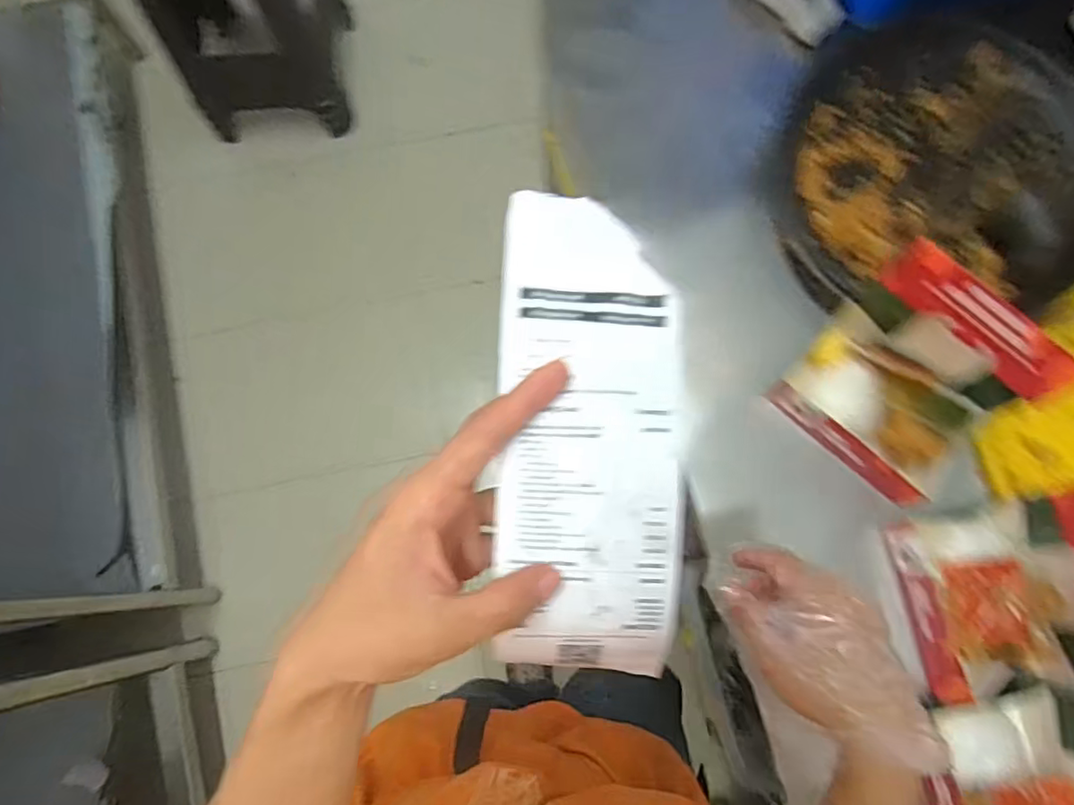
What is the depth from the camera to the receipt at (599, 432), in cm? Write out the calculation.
Edges: (590, 201), (572, 670)
Physical size across the view ~ 20.9 cm
Size in pixels = sqrt((590 - 572)**2 + (670 - 201)**2) = 469 px
Focal length ~ 610 px
Distance = focal length * physical size / size in pixels = 610 * 20.9 / 469 = 27.2 cm
